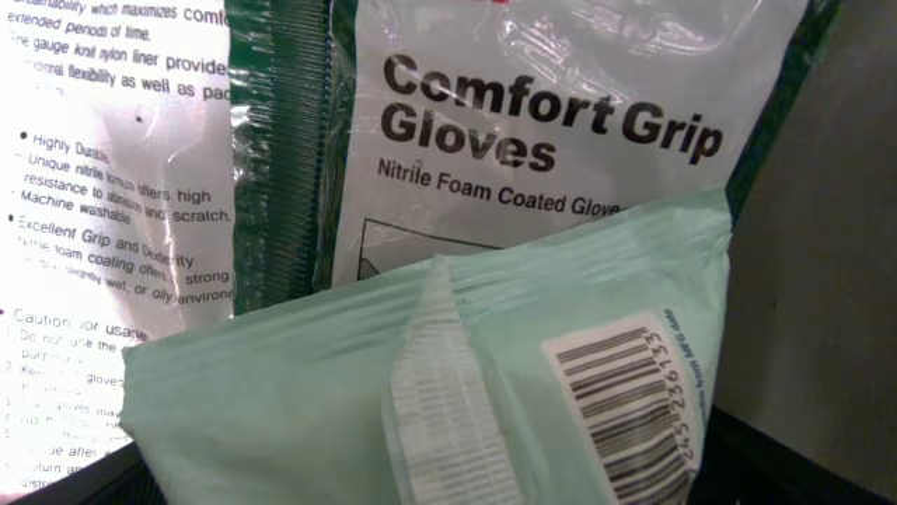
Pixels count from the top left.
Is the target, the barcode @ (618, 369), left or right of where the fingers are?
Right, that's it.
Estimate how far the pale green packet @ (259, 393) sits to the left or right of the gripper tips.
Approximately 0.026 meters to the left.
